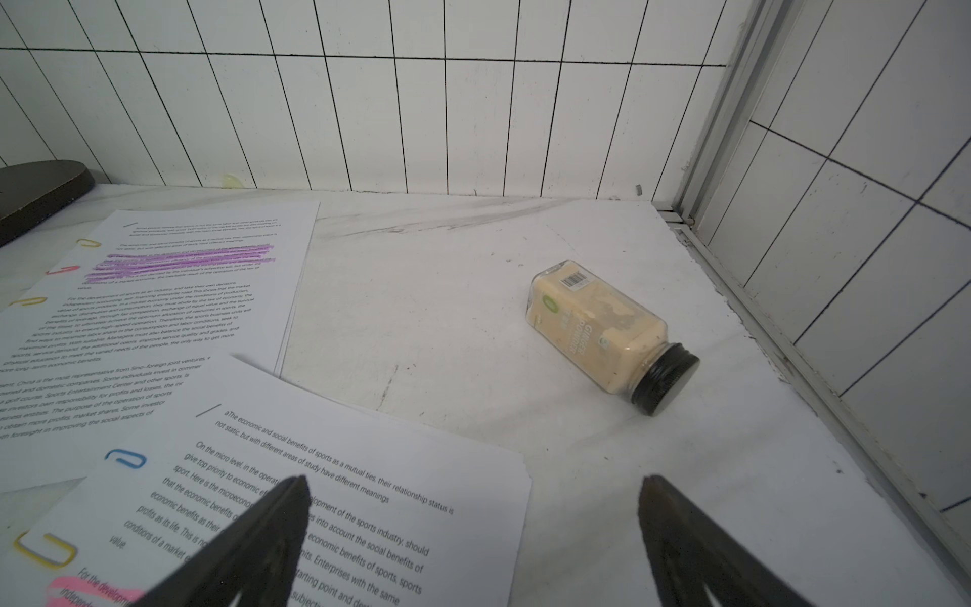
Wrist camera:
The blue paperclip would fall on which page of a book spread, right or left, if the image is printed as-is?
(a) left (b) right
a

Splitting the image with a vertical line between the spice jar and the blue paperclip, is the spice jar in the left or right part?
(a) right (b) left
a

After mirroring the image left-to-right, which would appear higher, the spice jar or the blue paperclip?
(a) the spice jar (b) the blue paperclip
a

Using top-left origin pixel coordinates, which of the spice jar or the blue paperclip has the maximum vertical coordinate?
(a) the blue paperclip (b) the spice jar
a

